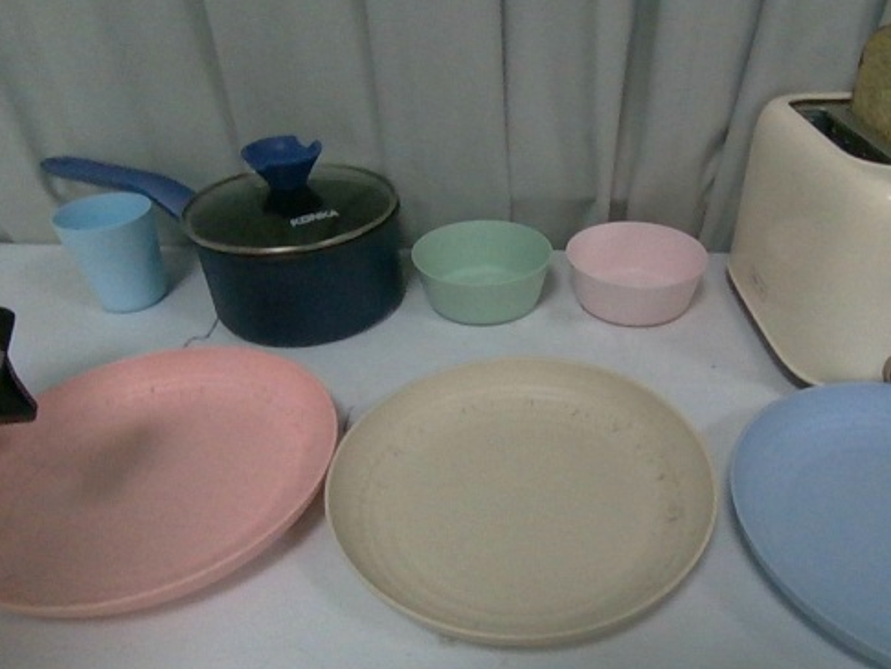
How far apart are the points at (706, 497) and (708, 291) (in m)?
0.280
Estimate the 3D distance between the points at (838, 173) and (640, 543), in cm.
27.8
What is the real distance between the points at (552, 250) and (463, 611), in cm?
34.4
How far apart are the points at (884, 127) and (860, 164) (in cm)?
5.8
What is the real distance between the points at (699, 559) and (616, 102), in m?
0.384
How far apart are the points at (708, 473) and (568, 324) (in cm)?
22.8
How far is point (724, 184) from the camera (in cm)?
64.0
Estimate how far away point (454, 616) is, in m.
0.362
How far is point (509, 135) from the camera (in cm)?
62.6
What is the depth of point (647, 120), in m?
0.608
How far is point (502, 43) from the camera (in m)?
0.581
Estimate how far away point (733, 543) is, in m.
0.403
